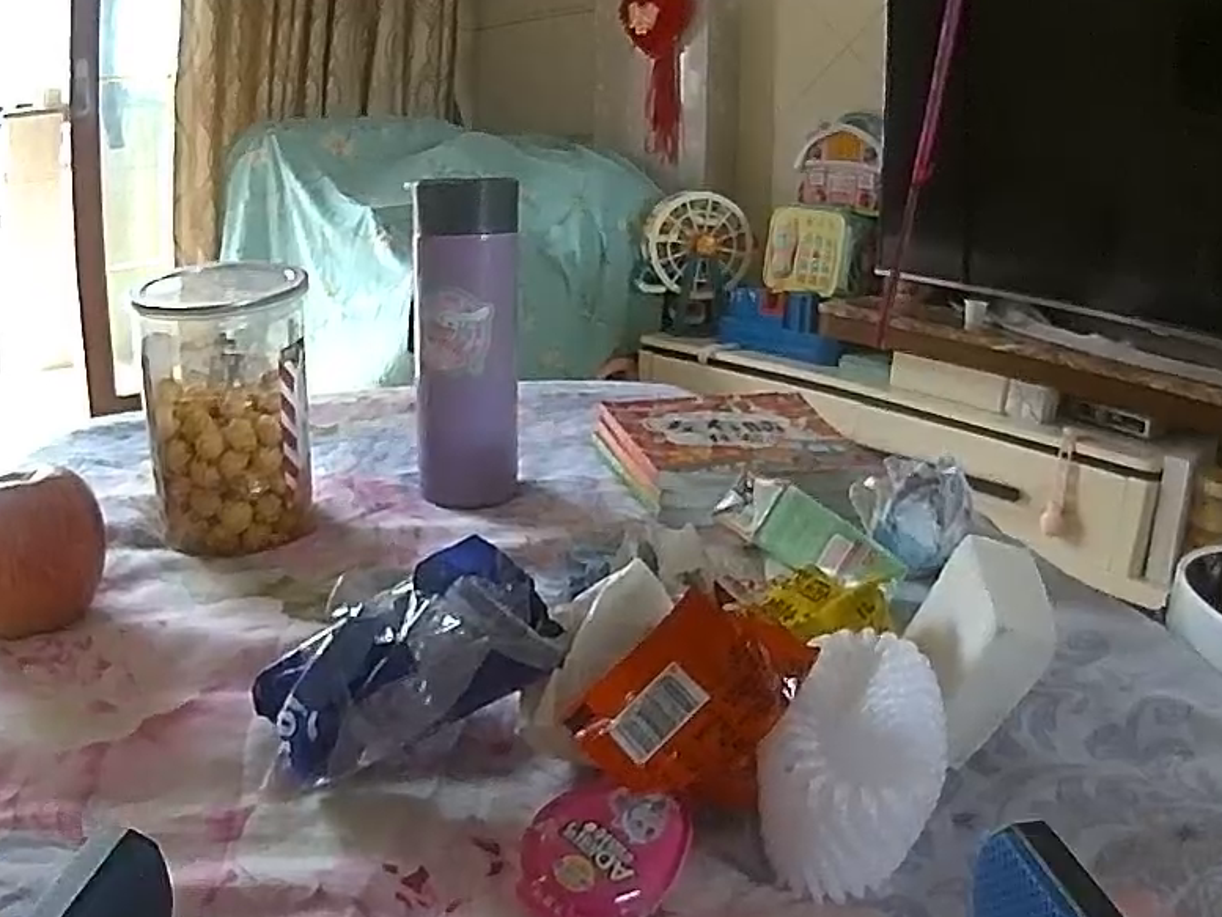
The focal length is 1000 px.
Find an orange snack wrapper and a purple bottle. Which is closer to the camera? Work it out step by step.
Orange snack wrapper: pixel (680, 716), depth ≈ 29.4 cm
Purple bottle: pixel (461, 219), depth ≈ 55.6 cm
Compare the depths: 29.4 < 55.6
Answer: orange snack wrapper
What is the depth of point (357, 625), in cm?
34.3
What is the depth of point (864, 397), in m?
1.69
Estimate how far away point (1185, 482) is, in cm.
132.1
